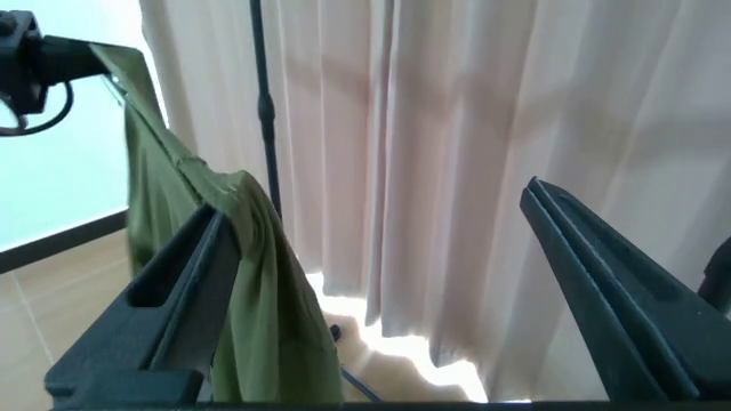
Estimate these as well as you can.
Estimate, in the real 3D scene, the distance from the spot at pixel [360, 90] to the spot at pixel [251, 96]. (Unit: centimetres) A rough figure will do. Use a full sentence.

From the spot at pixel [360, 90] to the spot at pixel [251, 96] it is 39cm.

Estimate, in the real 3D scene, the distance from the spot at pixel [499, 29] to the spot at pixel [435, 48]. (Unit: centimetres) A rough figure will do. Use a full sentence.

From the spot at pixel [499, 29] to the spot at pixel [435, 48] it is 13cm.

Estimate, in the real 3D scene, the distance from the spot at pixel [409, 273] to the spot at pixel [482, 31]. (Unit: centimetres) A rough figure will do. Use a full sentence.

From the spot at pixel [409, 273] to the spot at pixel [482, 31] it is 63cm.

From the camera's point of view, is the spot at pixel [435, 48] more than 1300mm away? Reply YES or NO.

NO

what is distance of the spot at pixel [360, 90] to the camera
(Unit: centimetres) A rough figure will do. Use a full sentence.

From the viewpoint of this photo, the spot at pixel [360, 90] is 86cm away.

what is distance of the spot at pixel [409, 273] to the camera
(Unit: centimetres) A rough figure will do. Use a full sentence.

In this image, the depth of the spot at pixel [409, 273] is roughly 103cm.

